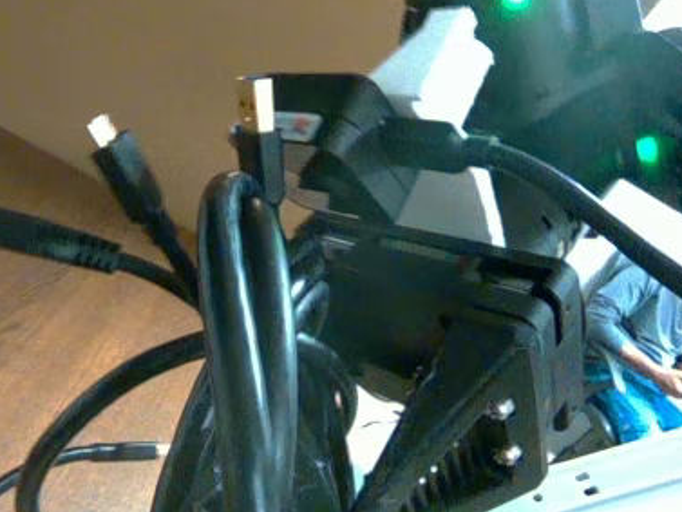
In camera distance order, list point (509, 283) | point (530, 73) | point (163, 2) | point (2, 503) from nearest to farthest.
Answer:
point (509, 283)
point (530, 73)
point (2, 503)
point (163, 2)

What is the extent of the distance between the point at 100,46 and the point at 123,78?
52 millimetres

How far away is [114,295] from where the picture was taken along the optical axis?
0.635m

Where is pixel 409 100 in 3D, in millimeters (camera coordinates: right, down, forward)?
(17, -40, 154)

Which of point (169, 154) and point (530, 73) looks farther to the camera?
point (169, 154)

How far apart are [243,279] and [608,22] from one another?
0.194 metres

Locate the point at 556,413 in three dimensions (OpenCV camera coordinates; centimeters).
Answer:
(6.4, 4.7, 18.4)

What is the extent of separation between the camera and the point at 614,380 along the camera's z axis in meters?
2.325

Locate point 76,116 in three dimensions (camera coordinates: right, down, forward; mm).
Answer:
(-383, -202, 814)

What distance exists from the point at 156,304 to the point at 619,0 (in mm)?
569

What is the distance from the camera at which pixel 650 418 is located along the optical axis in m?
2.238

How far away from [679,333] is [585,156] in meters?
2.513

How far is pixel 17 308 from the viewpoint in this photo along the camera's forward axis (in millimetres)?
530

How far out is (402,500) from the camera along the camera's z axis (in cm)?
15.0

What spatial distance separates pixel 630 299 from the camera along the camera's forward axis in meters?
2.417

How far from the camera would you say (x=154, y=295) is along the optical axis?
67.9cm

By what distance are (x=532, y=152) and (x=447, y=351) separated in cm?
10.2

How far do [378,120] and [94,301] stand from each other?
539mm

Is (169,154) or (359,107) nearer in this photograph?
(359,107)

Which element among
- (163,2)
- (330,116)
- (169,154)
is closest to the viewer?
(330,116)

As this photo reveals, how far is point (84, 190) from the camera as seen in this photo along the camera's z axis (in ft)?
2.600

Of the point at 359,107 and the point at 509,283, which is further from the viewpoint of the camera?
the point at 509,283

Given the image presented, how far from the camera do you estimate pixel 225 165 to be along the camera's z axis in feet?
2.772
